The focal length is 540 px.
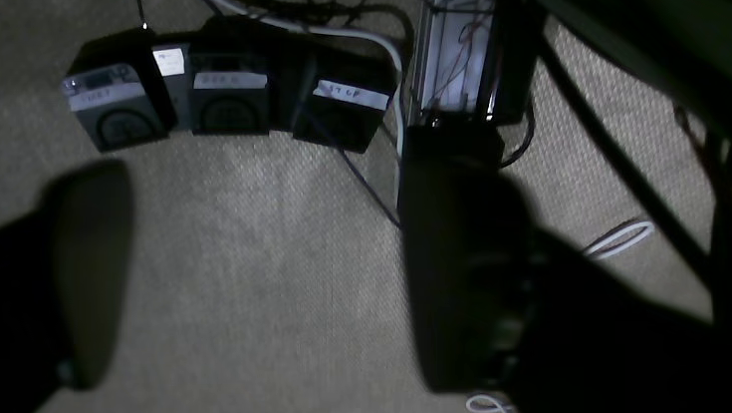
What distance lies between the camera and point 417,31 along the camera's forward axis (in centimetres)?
62.5

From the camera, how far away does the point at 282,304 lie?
2.952 ft

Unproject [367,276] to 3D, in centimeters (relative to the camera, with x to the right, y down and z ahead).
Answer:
(-0.1, 11.2, 87.5)

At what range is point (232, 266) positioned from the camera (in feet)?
2.769

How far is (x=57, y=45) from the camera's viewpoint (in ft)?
1.915

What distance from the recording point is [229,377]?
100.5 cm

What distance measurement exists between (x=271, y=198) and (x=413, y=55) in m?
0.283

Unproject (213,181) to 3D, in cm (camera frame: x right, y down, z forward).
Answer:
(-21.8, -3.6, 74.7)

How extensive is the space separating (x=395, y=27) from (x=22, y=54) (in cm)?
44.2

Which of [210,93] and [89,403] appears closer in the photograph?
[210,93]

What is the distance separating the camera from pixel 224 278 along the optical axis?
85.7cm

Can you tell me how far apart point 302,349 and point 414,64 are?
567mm

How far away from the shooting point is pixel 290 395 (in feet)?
3.438

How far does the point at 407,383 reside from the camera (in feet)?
3.424

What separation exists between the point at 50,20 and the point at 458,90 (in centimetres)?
46.2

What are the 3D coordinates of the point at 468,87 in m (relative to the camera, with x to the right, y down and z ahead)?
(0.103, -0.124, 0.586)

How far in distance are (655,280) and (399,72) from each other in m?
0.580

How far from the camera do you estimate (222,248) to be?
82.0 centimetres

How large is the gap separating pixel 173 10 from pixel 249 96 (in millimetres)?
126

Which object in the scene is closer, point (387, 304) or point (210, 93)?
point (210, 93)
